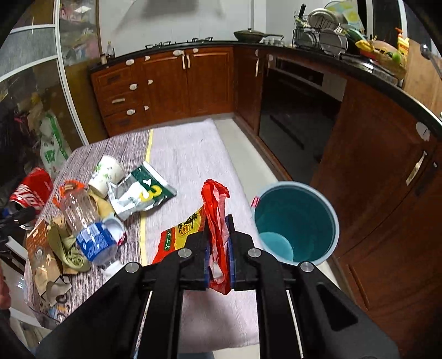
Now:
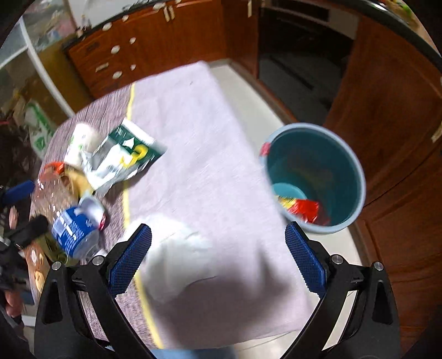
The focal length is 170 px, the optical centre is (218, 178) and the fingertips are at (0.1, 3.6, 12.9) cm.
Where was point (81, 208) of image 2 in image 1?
[105, 225]
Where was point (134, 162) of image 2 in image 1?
[151, 198]
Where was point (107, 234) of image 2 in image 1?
[123, 250]
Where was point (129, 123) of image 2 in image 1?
[148, 165]
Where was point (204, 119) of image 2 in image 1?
[210, 173]
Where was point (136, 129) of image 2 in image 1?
[153, 171]
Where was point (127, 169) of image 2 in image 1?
[145, 202]
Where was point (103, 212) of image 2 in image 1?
[123, 232]
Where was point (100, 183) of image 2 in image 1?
[121, 209]
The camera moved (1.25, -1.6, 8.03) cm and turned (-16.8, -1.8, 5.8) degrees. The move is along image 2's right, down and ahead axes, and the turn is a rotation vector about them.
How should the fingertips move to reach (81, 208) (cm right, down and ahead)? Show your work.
Match in image 1: (105, 225)
Lens distortion: too large to triangulate
Depth by eye ≈ 18.4 cm
Right of the camera ≈ -19.9 cm
Down from the camera ≈ 4.3 cm
Offset = (right, down, depth) − fingertips = (-19.9, 4.3, 18.4) − (0.1, 3.6, 12.9) = (-20.0, 0.7, 5.5) cm
Would closing now pinch that exact spot? no
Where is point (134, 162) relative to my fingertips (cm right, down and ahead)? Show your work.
Match in image 1: (151, 198)
Lens distortion: too large to triangulate
Depth by eye ≈ 24.1 cm
Right of the camera ≈ -13.0 cm
Down from the camera ≈ -2.5 cm
Offset = (right, down, depth) − fingertips = (-13.0, -2.5, 24.1) − (0.1, 3.6, 12.9) = (-13.1, -6.1, 11.2) cm
Would closing now pinch that exact spot? no
